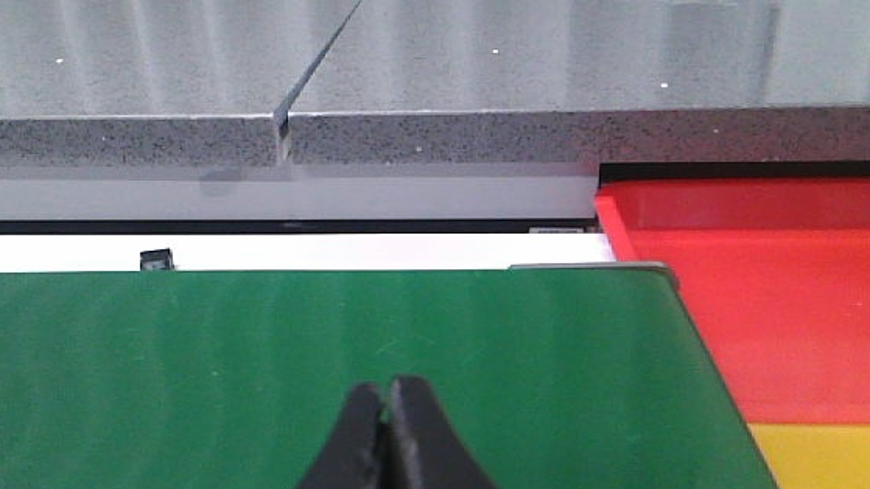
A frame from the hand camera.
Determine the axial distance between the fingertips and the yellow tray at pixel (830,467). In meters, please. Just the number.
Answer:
0.172
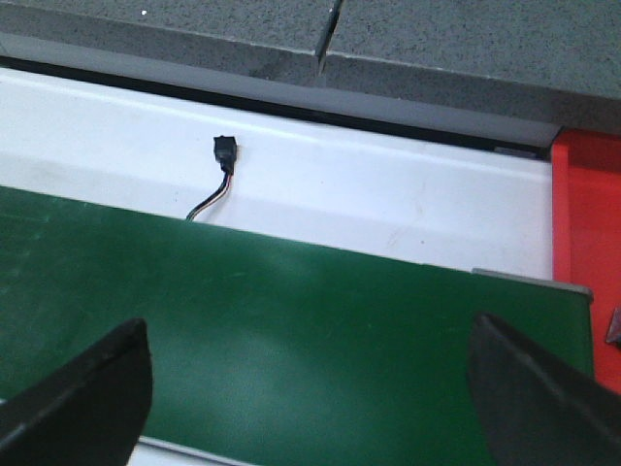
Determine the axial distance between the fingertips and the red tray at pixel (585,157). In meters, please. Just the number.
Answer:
0.337
